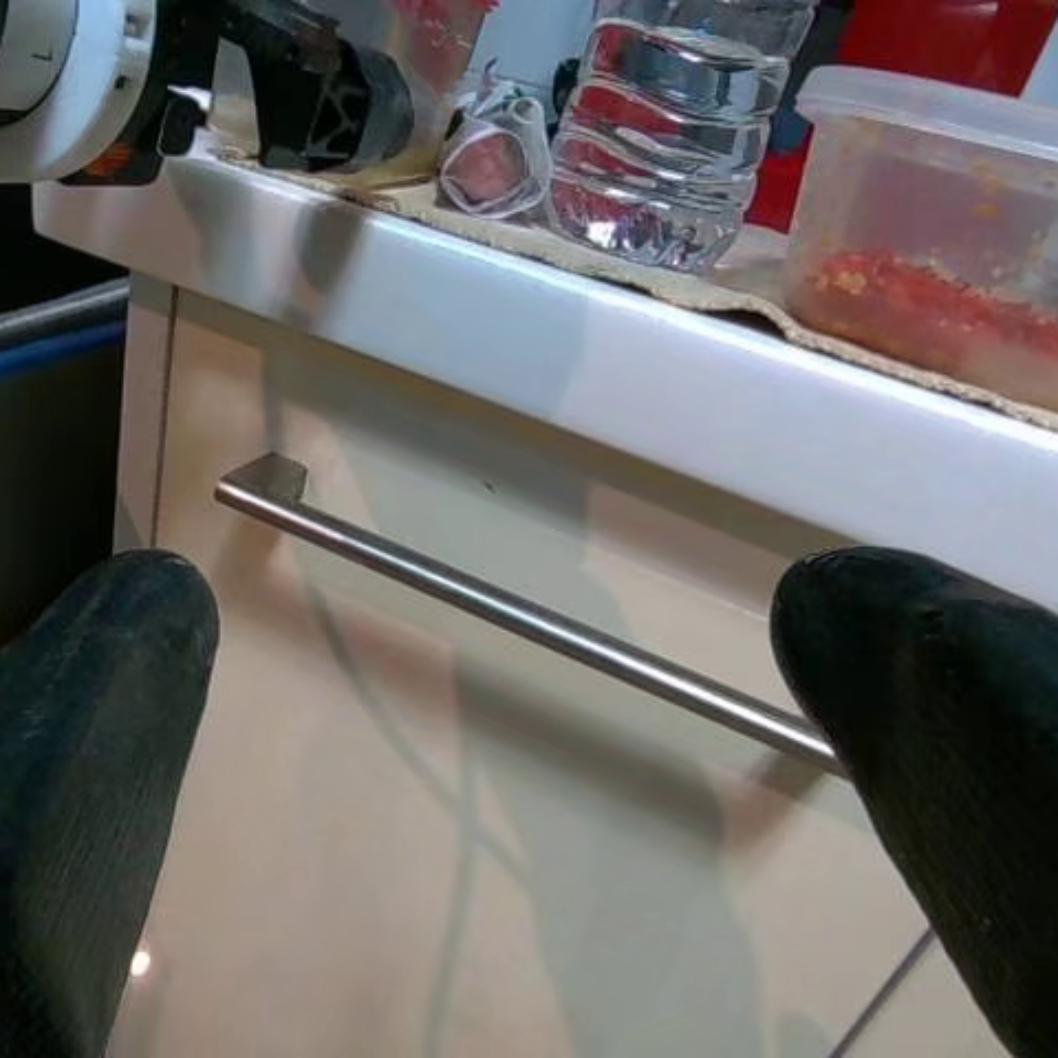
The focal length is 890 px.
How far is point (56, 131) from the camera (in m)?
0.16
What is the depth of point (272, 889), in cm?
35.1
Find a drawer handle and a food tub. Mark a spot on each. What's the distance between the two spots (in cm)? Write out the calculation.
Drawer handle: pixel (263, 490), depth: about 25.4 cm
Food tub: pixel (964, 241), depth: about 19.5 cm
Difference across the image: about 17.5 cm
Depth difference = 25.4 - 19.5 = 5.9 cm
Total distance = sqrt(difference across the image^2 + depth difference^2) = sqrt(17.5^2 + 5.9^2) = 18.5 cm
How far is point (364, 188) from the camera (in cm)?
24.8
